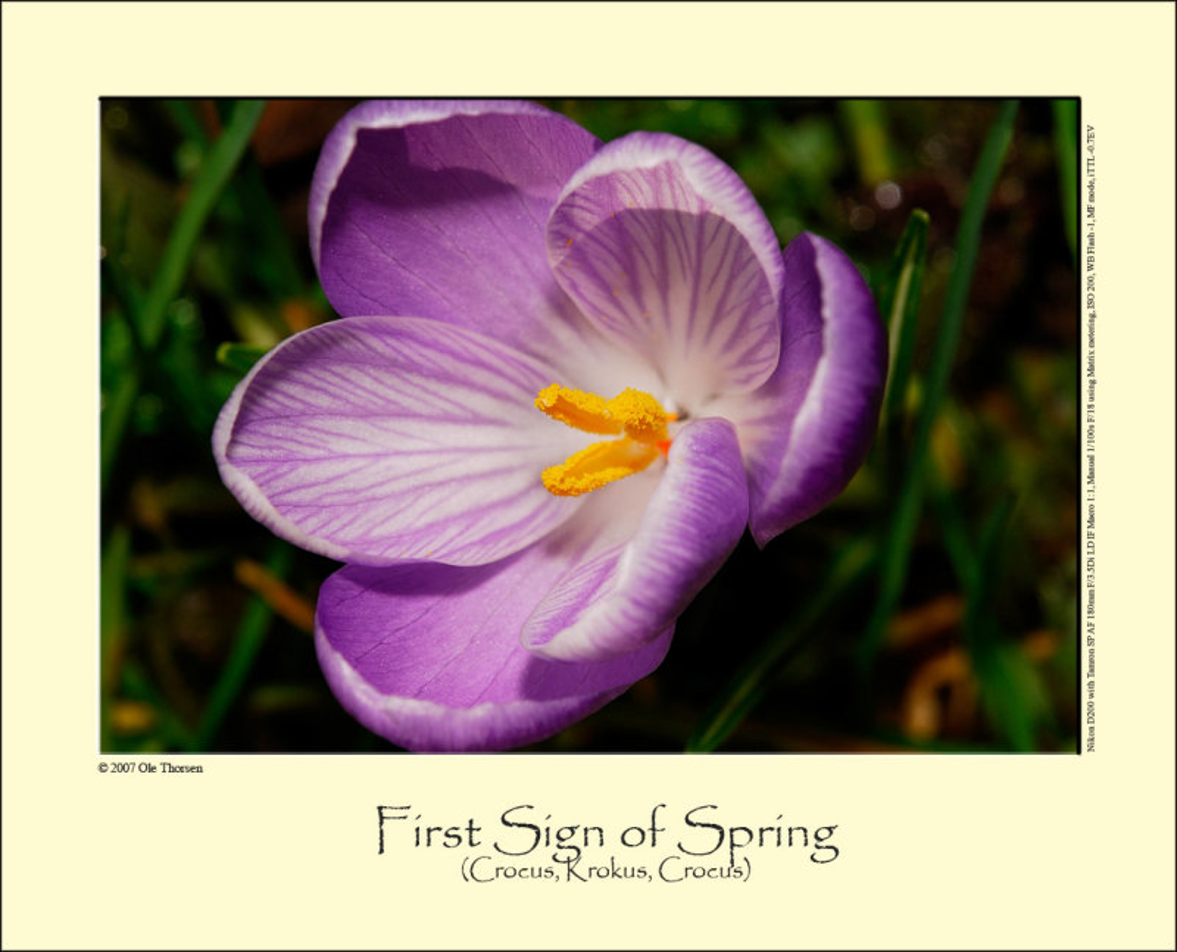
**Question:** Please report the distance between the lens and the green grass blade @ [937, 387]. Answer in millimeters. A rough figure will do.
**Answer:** Its depth is about 147 mm.

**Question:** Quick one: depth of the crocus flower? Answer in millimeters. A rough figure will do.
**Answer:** I'd say 133 mm.

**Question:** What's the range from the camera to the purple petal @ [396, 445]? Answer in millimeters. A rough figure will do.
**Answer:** Its depth is about 133 mm.

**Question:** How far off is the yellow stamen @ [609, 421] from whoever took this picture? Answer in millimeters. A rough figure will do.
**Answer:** About 131 mm.

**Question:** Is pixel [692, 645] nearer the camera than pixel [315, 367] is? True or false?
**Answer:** false

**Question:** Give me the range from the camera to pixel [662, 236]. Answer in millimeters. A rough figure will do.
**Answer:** It's 126 mm away.

